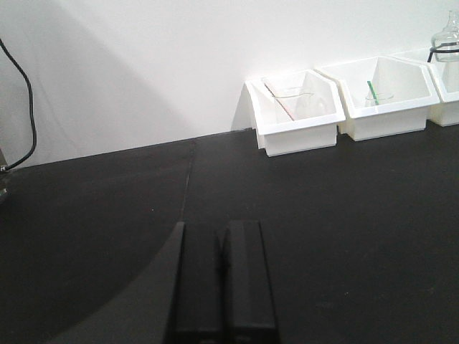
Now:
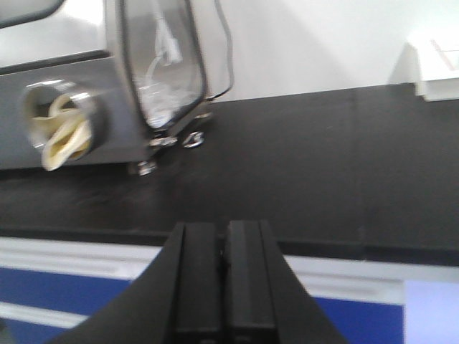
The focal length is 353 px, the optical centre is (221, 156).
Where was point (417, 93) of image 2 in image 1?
[259, 146]
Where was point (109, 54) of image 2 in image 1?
out of view
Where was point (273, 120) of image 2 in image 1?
[85, 199]
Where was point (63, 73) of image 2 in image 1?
out of view
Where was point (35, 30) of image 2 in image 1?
out of view
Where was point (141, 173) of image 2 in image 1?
out of view
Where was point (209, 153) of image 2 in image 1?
out of view
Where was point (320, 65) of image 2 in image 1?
[154, 113]
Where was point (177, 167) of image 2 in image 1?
out of view
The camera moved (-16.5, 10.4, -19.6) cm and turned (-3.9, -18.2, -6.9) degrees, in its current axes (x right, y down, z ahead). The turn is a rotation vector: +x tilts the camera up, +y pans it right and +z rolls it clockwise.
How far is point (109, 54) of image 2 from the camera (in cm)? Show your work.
Same point in image 1: out of view, so can't triangulate
Estimated depth ≈ 61.1 cm
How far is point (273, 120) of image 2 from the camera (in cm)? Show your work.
Same point in image 1: (85, 199)
Lens distortion: small
With the camera's turn undone = (85, 199) rotated by (3.9, 18.2, 6.9) degrees = (201, 164)
Shift in x = 201 - 273 = -72 px
Pixels from centre = 201 - 221 = -20 px
Depth = (focal length · move right - pixels from centre · move ahead) / shift = (353 · (-16.5) - (-20) · (-19.6)) / (-72) = (-5824.5 - 392) / (-72) = -6216.5 / (-72) = 86.3 cm
